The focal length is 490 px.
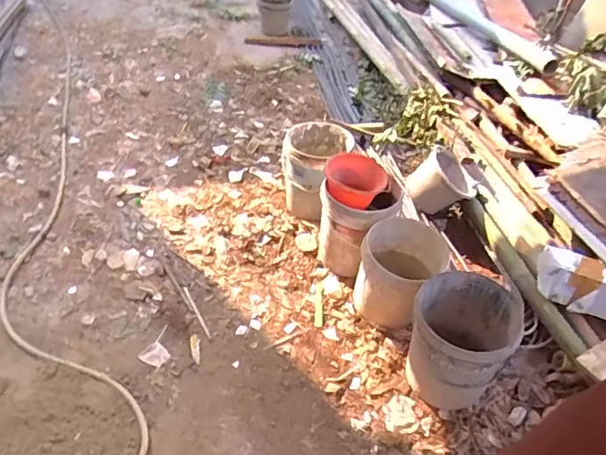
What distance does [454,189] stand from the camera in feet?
6.920

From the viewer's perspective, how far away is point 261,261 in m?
2.024

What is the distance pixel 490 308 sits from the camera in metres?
1.542

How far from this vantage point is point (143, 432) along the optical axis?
146.1cm

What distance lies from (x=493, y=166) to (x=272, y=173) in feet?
3.520

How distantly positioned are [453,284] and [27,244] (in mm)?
1672

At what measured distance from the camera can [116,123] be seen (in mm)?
2632

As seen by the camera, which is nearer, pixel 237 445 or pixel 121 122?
pixel 237 445

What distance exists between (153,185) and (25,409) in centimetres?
119.1

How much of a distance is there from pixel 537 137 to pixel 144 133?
2.071 meters

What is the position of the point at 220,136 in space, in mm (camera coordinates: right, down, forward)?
(-444, -489, 2627)

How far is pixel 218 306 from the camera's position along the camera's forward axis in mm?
1854

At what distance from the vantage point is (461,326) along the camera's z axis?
1.572 metres

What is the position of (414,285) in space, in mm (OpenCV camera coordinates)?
(363, 190, 1607)

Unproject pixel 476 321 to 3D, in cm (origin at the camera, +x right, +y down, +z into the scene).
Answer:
(54.9, 29.8, 156.1)

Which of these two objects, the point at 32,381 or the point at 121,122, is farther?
the point at 121,122

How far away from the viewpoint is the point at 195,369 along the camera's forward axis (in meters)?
1.646

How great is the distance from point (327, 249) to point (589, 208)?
1.068 meters

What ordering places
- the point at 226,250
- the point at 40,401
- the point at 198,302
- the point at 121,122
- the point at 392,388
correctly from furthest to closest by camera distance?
the point at 121,122
the point at 226,250
the point at 198,302
the point at 392,388
the point at 40,401

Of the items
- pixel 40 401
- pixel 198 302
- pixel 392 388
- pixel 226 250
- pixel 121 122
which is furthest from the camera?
pixel 121 122

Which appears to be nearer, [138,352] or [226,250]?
[138,352]

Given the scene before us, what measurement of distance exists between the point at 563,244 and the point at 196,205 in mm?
1644

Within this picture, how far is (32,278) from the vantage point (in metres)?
1.875
